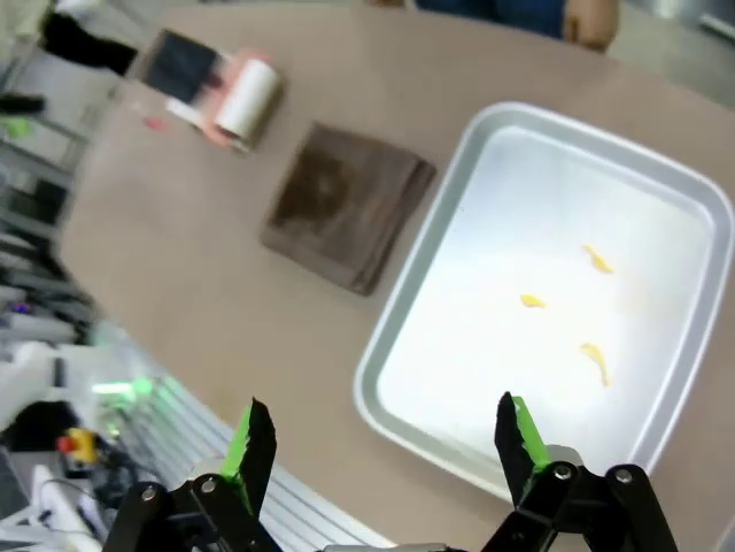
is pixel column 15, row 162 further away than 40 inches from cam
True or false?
True
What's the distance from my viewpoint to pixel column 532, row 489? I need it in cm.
8.6 centimetres
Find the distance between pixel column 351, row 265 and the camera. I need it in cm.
44.3 centimetres
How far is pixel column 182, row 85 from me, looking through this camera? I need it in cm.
46.5 centimetres
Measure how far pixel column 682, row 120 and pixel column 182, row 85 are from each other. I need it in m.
0.601 metres
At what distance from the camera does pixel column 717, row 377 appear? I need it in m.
0.294 metres
